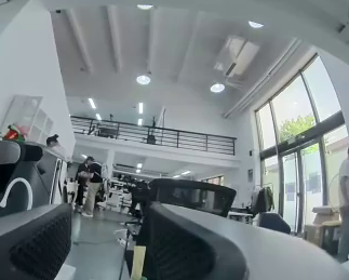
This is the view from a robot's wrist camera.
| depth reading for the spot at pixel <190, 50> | 5.7 m |
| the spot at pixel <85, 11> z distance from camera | 3.9 m |
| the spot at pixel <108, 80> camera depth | 6.7 m |
